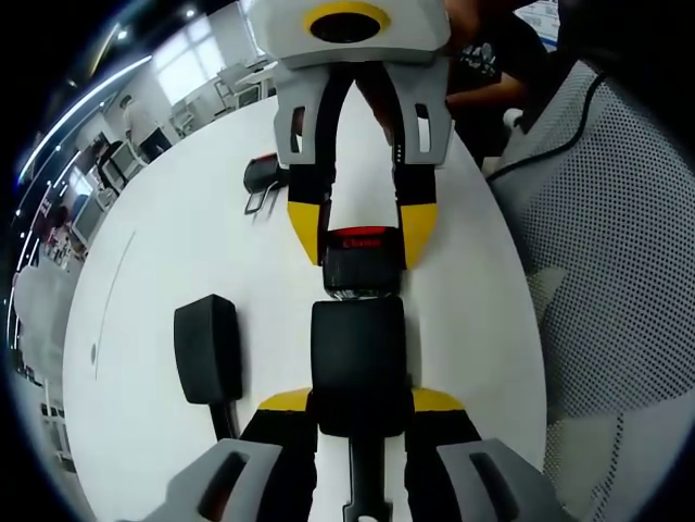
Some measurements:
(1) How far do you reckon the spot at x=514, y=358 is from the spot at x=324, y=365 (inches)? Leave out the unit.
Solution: 4.6
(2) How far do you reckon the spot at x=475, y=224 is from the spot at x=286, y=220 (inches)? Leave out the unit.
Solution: 6.2
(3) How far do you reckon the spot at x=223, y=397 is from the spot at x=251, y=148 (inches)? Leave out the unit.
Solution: 12.6
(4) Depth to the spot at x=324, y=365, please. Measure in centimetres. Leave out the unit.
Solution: 10.7
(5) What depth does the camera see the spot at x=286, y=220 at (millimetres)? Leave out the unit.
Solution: 190
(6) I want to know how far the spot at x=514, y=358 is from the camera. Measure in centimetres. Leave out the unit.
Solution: 11.6
